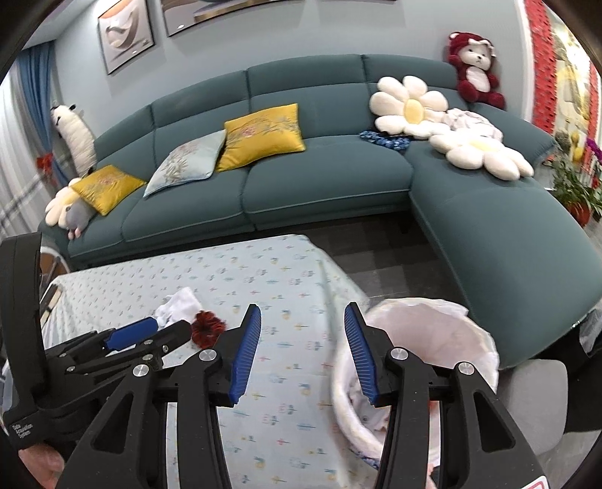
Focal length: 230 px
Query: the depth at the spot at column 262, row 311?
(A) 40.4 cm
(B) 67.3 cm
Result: (A) 40.4 cm
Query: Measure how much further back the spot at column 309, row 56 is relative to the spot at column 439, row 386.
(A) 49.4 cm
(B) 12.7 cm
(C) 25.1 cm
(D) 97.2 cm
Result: (D) 97.2 cm
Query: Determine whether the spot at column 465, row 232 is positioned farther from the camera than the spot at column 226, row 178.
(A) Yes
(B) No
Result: (B) No
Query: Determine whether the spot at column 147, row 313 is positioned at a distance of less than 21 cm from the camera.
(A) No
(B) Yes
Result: (A) No
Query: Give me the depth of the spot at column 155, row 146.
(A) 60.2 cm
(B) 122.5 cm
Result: (B) 122.5 cm
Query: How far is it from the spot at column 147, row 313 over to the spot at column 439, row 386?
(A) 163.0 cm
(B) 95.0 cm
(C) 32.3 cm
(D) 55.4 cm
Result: (D) 55.4 cm
